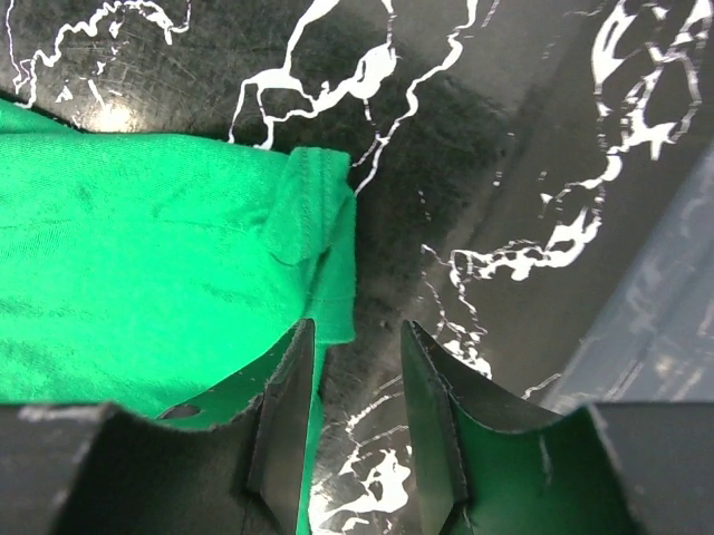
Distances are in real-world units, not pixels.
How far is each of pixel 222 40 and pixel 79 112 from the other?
0.058 metres

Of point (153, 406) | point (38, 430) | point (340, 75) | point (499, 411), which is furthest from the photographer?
point (153, 406)

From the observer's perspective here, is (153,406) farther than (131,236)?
Yes

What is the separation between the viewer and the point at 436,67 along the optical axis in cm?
15.8

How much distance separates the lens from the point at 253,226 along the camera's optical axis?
156 mm

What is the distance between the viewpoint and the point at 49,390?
0.581ft

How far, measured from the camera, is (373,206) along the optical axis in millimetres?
173

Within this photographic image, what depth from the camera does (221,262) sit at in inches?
6.45

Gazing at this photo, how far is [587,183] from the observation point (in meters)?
0.177

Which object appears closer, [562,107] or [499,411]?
[499,411]

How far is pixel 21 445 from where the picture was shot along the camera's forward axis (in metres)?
0.033

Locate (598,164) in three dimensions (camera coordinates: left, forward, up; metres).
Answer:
(-0.095, 0.174, 0.043)

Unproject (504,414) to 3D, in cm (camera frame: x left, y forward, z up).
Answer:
(-2.3, 7.1, -2.3)

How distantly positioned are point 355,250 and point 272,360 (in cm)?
8.2

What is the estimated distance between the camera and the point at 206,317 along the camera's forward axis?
173 millimetres

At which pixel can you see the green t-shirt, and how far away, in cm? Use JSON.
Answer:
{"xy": [156, 255], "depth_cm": 16.2}

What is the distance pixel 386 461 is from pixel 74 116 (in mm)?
200

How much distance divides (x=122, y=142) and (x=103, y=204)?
23mm
